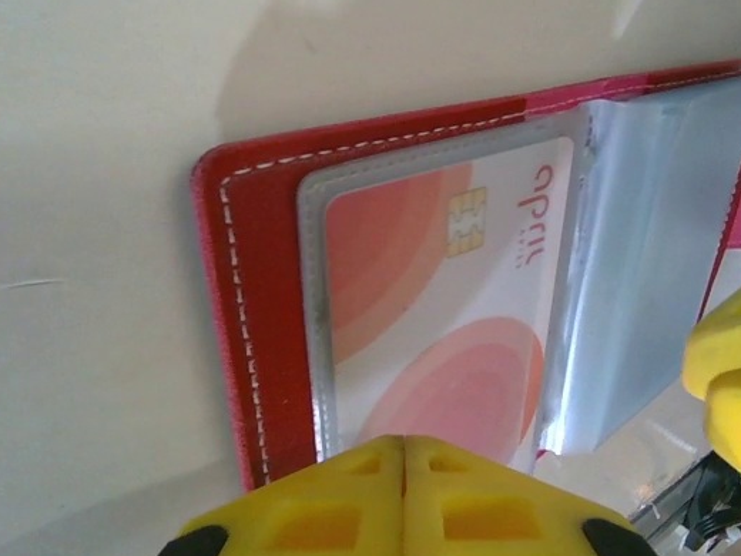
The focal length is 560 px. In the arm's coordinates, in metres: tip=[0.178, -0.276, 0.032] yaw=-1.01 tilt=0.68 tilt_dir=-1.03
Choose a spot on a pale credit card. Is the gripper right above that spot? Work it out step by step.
Pale credit card: pixel (443, 255)
Where the gripper would land: (371, 433)
Offset right in the image ≈ 0.016 m
Offset up in the image ≈ 0.030 m
Image right, in the arm's axes = (cos(yaw), sin(yaw)) = (cos(-1.01), sin(-1.01)) = (0.532, -0.847)
Image up, in the arm's axes = (-sin(yaw), cos(yaw)) = (0.847, 0.532)
Move = offset right · image right + offset up · image up = 0.016 · (0.532, -0.847) + 0.030 · (0.847, 0.532) = (0.034, 0.002) m
New position = tip + move = (0.178, -0.276) + (0.034, 0.002) = (0.212, -0.274) m
Length of the move = √(0.034² + 0.002²) = 0.034 m
Lined up (within 0.02 m)? 0.034 ≥ 0.02, so no
